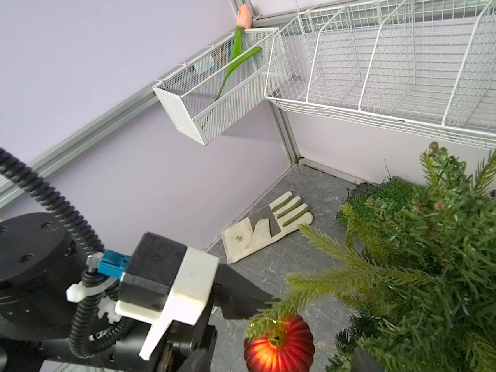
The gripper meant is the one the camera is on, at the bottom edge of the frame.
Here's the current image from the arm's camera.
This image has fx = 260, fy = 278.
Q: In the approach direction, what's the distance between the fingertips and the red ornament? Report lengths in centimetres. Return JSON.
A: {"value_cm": 5.8}
